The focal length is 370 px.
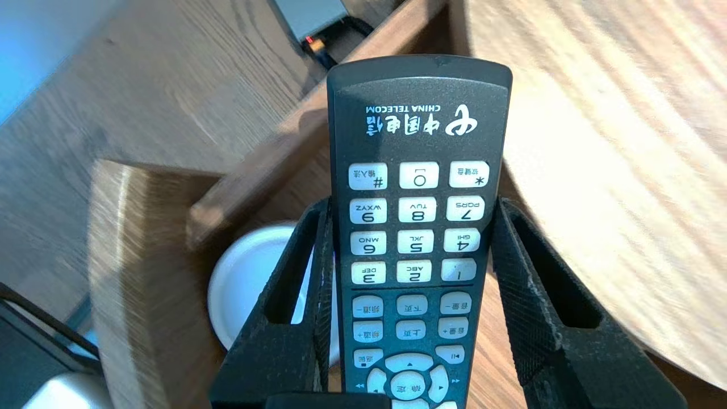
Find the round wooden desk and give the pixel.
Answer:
(595, 171)

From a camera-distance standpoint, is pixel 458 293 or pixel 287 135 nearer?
pixel 458 293

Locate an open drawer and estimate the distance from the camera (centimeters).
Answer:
[131, 255], 13.5 centimeters

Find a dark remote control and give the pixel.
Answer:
(418, 130)

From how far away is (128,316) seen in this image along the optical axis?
0.445 ft

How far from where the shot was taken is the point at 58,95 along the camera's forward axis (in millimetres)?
713

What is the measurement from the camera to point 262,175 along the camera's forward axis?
0.175 meters

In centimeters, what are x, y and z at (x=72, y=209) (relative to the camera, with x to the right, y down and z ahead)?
(-57.5, 0.8, 72.6)

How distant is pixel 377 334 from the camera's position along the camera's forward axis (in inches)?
4.57

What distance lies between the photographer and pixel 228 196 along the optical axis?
0.175 m

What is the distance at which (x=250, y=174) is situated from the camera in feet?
0.571

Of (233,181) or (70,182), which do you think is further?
(70,182)

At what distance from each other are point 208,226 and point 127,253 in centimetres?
4.5

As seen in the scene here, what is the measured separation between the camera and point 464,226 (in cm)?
10.6

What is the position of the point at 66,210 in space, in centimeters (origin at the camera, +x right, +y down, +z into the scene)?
(-58.5, 0.9, 72.4)

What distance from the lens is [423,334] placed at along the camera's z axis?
0.381ft

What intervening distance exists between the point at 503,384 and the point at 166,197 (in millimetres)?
235

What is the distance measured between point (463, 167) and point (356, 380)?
76 millimetres

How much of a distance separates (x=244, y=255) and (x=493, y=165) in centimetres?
12.9

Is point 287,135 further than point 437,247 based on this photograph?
Yes
